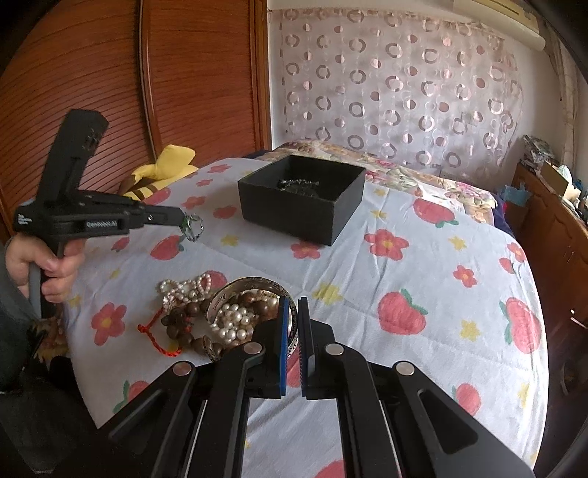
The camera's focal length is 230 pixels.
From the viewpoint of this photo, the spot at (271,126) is 7 ft away.
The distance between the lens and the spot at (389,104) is 5 ft.
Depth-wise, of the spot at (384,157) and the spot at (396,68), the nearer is the spot at (396,68).
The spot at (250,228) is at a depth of 1 ft.
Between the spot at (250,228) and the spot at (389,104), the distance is 6 ft.
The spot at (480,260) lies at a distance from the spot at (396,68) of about 6 ft.
